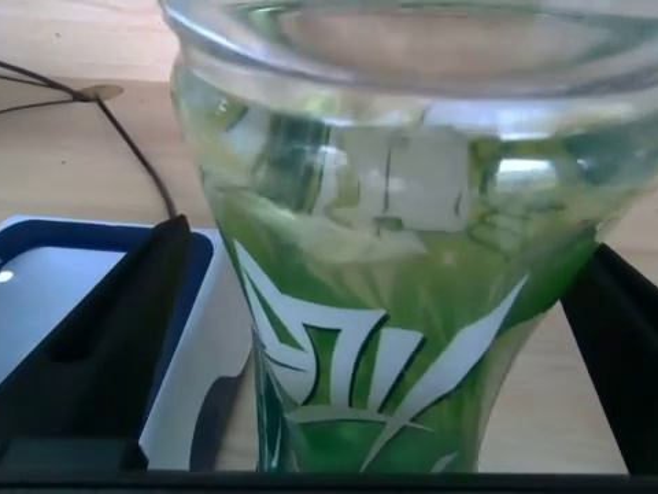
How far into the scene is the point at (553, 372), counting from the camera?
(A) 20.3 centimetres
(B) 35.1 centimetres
(A)
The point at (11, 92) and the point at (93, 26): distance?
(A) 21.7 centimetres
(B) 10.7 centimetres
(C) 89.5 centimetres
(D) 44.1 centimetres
(B)
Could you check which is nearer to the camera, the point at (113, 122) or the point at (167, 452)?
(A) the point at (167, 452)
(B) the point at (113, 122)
(A)
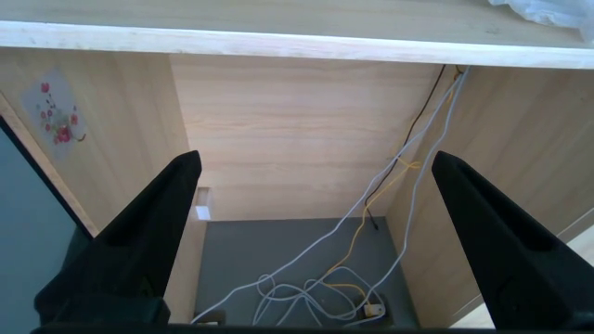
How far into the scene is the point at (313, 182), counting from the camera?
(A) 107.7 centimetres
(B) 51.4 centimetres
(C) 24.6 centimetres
(A)
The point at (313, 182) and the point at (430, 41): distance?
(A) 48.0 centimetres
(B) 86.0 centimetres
(B)
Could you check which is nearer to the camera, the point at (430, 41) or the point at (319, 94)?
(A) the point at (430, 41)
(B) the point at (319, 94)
(A)
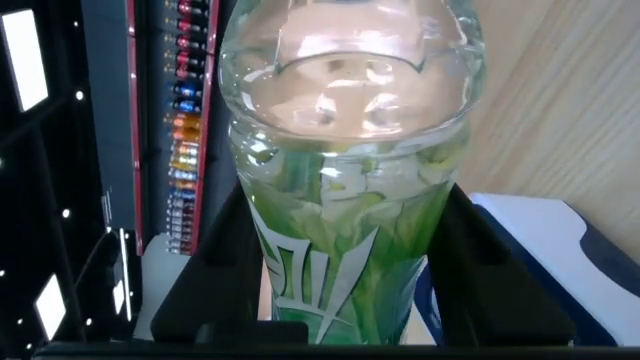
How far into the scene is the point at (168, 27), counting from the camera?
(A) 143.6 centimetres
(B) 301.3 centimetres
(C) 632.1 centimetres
(A)
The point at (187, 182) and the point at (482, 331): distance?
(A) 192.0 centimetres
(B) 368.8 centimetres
(A)
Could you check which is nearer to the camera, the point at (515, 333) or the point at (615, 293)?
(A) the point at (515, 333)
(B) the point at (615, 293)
(A)
